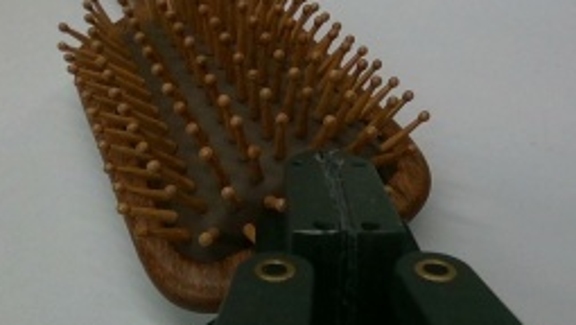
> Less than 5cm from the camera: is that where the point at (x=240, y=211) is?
no
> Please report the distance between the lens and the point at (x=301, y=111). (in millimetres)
130mm
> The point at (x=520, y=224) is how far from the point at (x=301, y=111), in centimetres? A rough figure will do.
7cm
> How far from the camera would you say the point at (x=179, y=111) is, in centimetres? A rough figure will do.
13cm
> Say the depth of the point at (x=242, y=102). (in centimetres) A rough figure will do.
14cm
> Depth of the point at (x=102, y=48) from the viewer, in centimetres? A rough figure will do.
16cm
